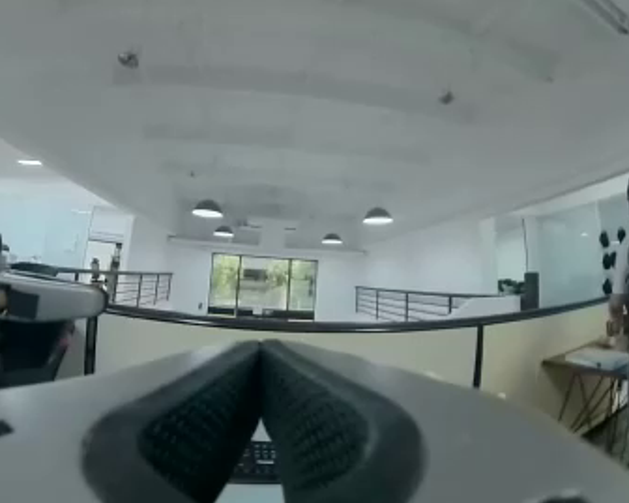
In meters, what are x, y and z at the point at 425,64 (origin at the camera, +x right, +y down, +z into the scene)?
(1.435, -2.164, 2.882)

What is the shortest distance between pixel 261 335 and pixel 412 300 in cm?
576.6

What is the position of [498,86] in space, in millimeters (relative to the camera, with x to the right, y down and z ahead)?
(2618, -2081, 3177)

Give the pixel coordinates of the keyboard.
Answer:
(257,457)

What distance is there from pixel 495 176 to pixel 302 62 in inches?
127.99

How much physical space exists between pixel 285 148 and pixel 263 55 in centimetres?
202.8

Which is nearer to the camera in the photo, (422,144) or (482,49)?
(482,49)

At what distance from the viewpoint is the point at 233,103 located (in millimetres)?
3545

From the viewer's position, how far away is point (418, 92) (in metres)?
3.445

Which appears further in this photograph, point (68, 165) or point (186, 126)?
point (186, 126)

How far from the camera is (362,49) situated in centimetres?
267.8

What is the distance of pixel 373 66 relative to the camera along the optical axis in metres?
2.964

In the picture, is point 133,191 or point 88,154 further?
point 133,191

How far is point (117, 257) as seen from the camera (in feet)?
16.780

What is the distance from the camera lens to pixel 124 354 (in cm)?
100.7

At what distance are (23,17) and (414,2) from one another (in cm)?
404.1

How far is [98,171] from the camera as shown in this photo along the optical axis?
3534 mm

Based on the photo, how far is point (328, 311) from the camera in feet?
26.773
